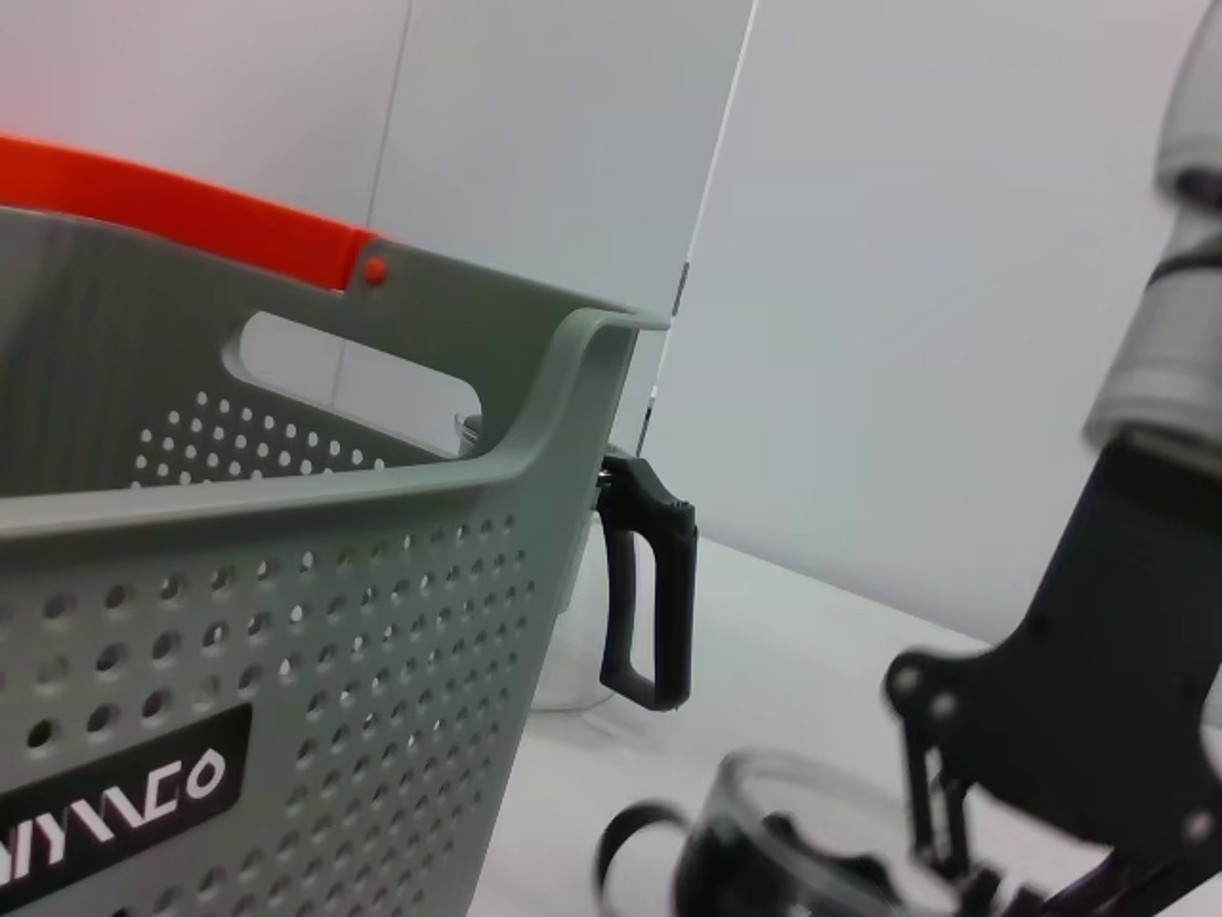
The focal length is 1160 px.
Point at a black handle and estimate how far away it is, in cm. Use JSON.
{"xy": [634, 501], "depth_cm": 49.3}
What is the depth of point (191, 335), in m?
0.417
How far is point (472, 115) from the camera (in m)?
0.857
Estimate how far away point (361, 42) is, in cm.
87.0
